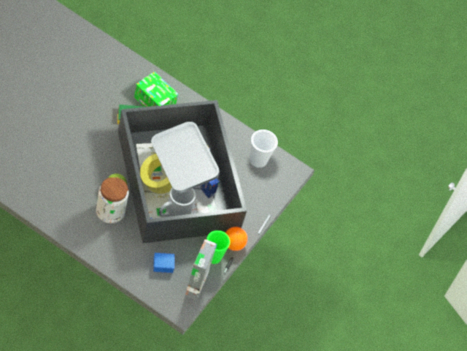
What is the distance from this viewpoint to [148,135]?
4.265m

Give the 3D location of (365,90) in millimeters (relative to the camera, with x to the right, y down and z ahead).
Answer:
(507, -325, 5274)

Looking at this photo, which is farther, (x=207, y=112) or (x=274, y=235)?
(x=274, y=235)

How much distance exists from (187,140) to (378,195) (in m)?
1.112

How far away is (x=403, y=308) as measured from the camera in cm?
478.2

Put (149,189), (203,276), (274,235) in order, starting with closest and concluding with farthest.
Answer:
(203,276) < (149,189) < (274,235)

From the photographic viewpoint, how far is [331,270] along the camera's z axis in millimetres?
4816

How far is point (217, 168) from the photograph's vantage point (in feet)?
13.296

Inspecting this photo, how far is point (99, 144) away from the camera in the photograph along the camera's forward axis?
4.222 metres

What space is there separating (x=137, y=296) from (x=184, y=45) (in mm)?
1542

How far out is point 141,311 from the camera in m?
4.611

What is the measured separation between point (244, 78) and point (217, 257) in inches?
52.85

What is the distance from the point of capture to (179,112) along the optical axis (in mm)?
4224

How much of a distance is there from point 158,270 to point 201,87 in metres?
1.302

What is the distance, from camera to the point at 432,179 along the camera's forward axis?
5.098 meters

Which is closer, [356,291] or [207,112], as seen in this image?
[207,112]

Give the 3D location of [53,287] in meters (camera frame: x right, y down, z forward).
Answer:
(-0.601, 0.375, 4.607)
